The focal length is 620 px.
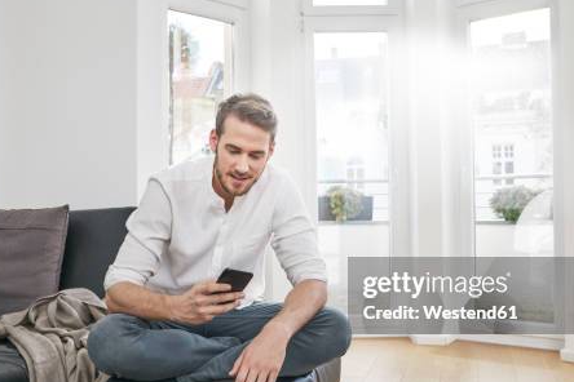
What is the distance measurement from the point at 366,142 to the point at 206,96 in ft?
3.54

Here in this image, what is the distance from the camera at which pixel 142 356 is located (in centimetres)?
152

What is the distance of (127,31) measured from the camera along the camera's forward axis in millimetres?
3296

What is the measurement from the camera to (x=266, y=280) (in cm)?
391

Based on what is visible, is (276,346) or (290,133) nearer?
(276,346)

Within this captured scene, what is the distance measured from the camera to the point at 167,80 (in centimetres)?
363

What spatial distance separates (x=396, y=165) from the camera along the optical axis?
401 cm

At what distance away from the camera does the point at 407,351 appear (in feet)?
11.8

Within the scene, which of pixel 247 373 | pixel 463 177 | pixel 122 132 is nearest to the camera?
pixel 247 373

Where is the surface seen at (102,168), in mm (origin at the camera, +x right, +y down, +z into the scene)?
(-984, -121, 3287)

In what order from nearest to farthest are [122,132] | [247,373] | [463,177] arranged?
[247,373] < [122,132] < [463,177]

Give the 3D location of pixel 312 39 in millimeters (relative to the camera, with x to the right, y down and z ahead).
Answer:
(164, -989, 4059)

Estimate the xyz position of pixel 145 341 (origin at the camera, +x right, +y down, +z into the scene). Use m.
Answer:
(-0.36, 0.38, 1.54)

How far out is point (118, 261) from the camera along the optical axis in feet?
5.73

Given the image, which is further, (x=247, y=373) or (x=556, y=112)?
(x=556, y=112)

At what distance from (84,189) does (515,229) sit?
251 centimetres

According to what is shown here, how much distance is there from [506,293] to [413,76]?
4.83 feet

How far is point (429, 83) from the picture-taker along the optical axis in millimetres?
3901

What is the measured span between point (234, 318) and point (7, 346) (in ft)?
2.37

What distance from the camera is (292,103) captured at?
3942 millimetres

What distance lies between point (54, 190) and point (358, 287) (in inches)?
78.1

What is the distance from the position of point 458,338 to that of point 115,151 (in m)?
2.38
